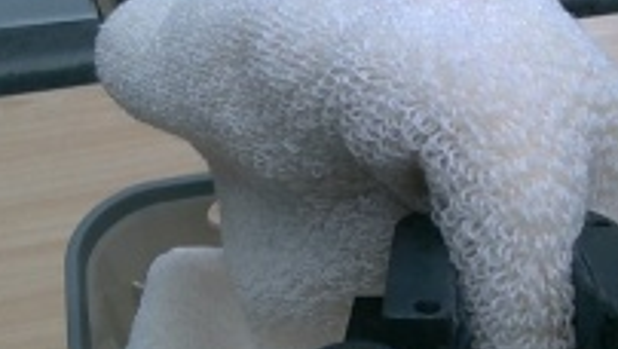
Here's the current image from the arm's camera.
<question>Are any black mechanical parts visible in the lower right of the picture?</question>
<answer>Yes, black mechanical parts are visible there.</answer>
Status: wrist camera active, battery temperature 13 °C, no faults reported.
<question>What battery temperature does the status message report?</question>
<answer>13 °C</answer>
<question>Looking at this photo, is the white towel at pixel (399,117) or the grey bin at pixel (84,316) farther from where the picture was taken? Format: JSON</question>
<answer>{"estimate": "grey bin"}</answer>
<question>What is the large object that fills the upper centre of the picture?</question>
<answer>A looped-texture cloth, resembling a towel</answer>
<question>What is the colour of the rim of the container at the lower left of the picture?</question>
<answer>The rim of the container is grey.</answer>
